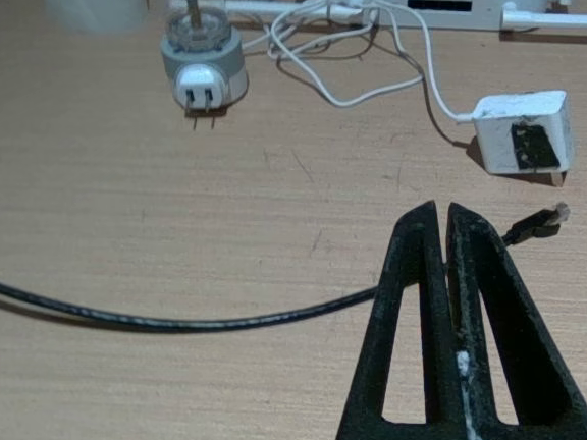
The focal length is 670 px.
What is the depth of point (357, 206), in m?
0.42
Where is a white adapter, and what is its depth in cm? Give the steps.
Pixel: (522, 119)
Opposite edges: (476, 138), (570, 130)
Apparent size = √((570 − 476)² + (138 − 130)²) = 94 px
Real size ≈ 5.9 cm
Distance from the camera = focal length × real size / apparent size = 670 × 5.9 / 94 = 42.1 cm
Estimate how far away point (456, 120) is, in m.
0.48
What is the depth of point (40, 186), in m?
0.42
